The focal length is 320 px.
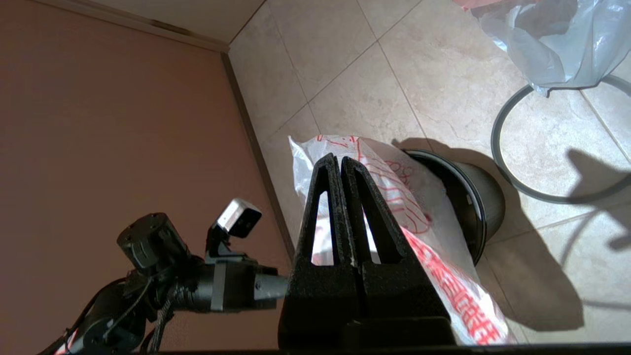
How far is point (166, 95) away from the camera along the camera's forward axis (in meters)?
1.091

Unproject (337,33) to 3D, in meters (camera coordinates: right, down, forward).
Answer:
(0.066, -0.447, 0.974)

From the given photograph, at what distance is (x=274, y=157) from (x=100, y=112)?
0.574 metres

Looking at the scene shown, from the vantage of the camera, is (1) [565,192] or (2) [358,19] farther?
(2) [358,19]

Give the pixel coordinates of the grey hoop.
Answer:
(494,138)

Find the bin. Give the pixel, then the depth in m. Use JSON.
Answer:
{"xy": [485, 207], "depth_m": 0.517}

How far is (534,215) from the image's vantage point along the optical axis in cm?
66.3

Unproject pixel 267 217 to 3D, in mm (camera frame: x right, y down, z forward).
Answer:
(-177, 142, 1159)

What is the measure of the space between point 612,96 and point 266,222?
96.8 centimetres

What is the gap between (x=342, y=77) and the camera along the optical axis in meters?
0.972

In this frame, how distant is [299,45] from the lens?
1080mm

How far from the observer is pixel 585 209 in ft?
1.995

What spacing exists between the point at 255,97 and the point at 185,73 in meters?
0.271

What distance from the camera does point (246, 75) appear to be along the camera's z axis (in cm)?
129.0

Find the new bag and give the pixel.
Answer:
[409, 196]

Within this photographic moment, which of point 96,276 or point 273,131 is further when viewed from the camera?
point 273,131

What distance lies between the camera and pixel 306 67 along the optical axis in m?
1.068

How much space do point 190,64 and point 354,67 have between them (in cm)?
67.8

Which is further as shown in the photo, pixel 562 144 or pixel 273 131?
pixel 273 131

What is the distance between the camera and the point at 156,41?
1.175m
